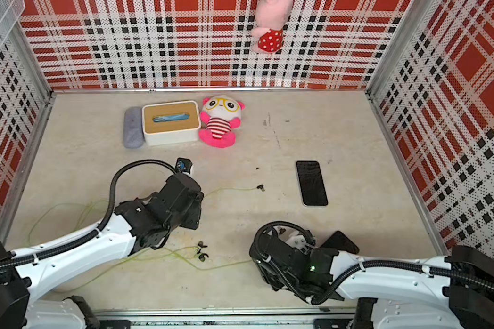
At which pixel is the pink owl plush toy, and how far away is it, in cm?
(221, 115), 108.1 cm
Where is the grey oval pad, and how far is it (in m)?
(134, 137), 1.068 m
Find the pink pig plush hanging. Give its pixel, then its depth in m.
(273, 8), 0.927 m
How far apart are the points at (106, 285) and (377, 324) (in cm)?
57.8
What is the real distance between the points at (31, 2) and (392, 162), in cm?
116.8
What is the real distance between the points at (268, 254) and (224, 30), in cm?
71.6
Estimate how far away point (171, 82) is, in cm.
127.7
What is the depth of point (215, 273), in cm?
85.2
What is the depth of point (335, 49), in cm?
115.8
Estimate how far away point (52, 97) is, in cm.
125.4
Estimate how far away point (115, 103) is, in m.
1.214
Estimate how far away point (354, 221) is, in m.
0.925
